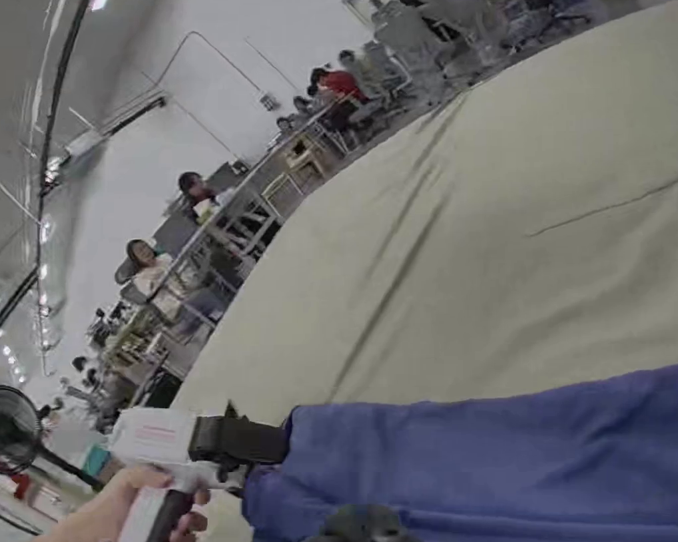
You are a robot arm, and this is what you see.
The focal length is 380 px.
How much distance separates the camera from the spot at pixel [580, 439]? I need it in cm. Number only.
20.7
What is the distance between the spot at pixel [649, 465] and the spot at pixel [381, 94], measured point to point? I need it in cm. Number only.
520.2
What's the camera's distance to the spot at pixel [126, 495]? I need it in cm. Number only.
31.3
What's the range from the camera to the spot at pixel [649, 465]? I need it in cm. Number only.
16.1
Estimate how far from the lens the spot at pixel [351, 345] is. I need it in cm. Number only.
53.3
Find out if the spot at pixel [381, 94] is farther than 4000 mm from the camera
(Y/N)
Y.
